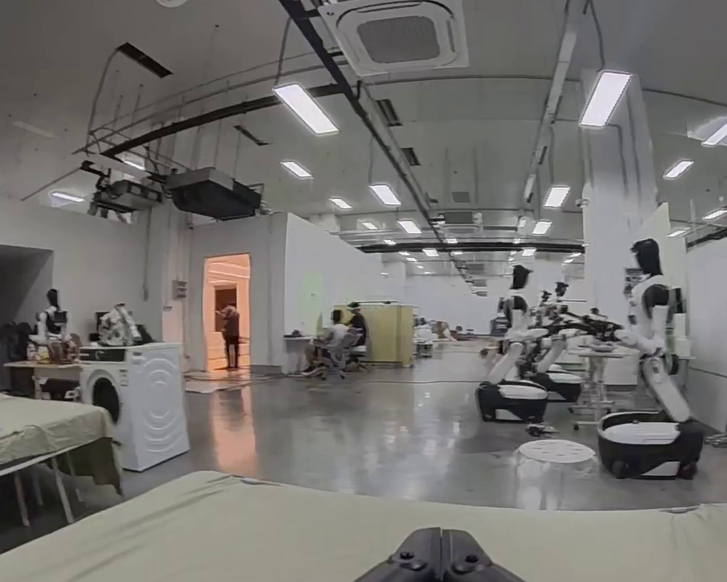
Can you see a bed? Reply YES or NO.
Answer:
YES
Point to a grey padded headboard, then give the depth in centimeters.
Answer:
not in this picture
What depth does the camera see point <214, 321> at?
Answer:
827 cm
